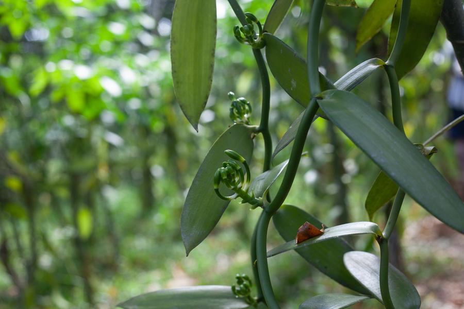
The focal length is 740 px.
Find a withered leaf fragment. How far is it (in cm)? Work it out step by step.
Pixel: (308, 232)
Edge pixels: (296, 236), (324, 226)
Span in pixels = √((324 − 296)² + (236 − 226)²) = 30 px
Actual span ≈ 2.8 cm
Depth = focal length × actual span ÷ span in pixels = 740 × 2.8 ÷ 30 = 69.1 cm
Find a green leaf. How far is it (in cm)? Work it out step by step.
Pixel: (204, 190)
Edge pixels: (185, 251), (240, 123)
Span in pixels = √((240 − 185)² + (251 − 123)²) = 139 px
Actual span ≈ 14.3 cm
Depth = focal length × actual span ÷ span in pixels = 740 × 14.3 ÷ 139 = 76.1 cm
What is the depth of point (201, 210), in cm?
75.5
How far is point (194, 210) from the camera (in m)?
0.753
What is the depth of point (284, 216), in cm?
82.7
